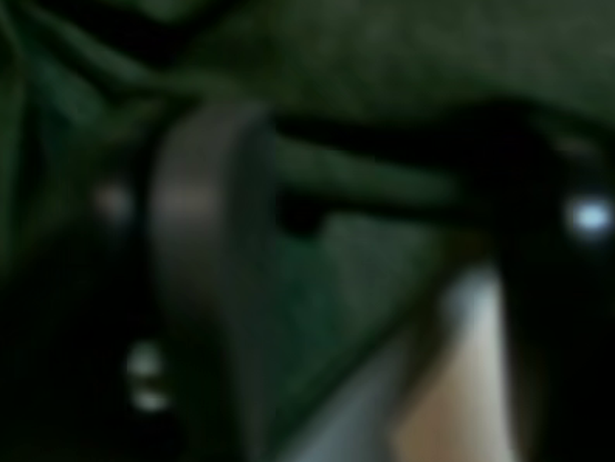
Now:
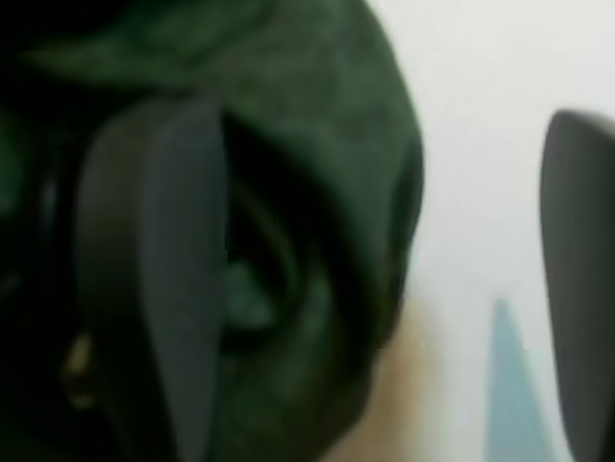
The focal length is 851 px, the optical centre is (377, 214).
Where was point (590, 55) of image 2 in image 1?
out of view
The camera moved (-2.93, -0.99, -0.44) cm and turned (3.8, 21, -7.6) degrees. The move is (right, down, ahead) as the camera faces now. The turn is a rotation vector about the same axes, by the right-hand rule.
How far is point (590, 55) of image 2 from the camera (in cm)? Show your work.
Match in image 1: out of view, so can't triangulate
Depth ~ 15.3 cm
